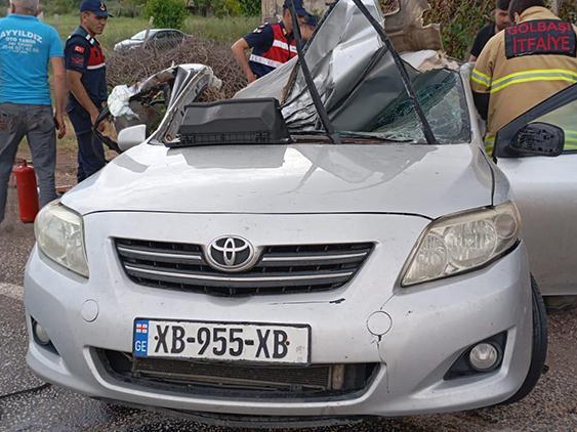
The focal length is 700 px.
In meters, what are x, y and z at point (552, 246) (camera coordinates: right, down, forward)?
(1.22, 0.14, 3.22)

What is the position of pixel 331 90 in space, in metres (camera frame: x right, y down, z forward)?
(0.21, -0.63, 3.49)

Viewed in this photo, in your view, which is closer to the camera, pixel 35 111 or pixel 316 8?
pixel 35 111

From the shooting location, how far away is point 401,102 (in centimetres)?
336

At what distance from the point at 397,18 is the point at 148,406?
3011 mm

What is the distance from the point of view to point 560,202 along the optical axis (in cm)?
316

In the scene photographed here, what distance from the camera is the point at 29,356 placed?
2.43 metres

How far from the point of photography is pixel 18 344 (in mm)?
3480

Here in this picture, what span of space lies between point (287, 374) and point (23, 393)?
144 cm

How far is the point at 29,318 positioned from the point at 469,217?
152 cm

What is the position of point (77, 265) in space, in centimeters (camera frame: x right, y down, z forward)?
(-68, 16, 229)

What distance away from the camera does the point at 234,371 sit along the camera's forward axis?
6.91 feet

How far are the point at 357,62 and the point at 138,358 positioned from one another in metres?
2.04

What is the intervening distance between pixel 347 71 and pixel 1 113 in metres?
2.99

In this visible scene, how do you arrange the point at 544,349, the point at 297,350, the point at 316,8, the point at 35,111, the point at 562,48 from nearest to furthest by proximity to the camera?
the point at 297,350
the point at 544,349
the point at 562,48
the point at 35,111
the point at 316,8

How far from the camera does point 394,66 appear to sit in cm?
349

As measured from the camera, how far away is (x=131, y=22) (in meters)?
36.3

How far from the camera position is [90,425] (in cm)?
271

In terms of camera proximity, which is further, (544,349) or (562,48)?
(562,48)

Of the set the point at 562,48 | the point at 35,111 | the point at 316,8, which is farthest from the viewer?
the point at 316,8

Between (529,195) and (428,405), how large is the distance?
1484mm

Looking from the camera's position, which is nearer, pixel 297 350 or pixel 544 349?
pixel 297 350

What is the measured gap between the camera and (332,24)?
3631 millimetres
